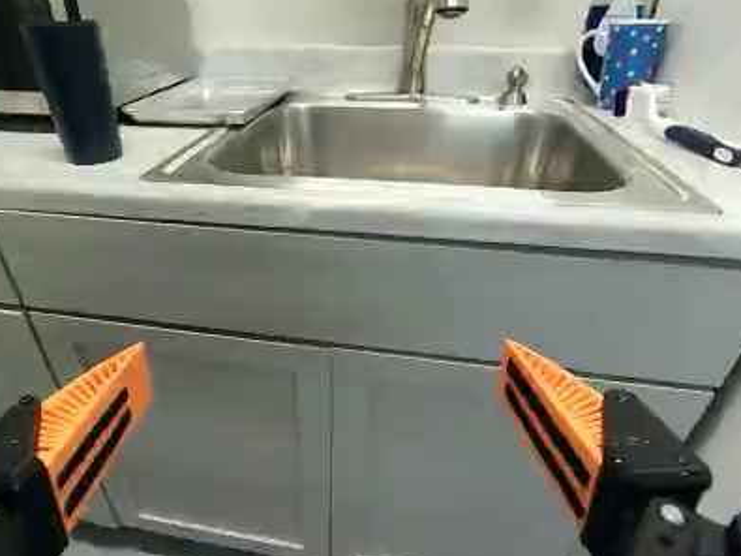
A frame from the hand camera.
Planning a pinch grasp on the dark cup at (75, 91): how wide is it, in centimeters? 7.7 centimeters
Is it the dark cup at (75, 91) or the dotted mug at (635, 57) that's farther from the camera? The dotted mug
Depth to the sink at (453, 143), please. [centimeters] 86.1 centimeters
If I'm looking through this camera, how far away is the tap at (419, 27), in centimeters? 78.9 centimeters
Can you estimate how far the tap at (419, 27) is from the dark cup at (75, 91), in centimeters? 57.3 centimeters
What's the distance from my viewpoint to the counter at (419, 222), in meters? 0.472 meters
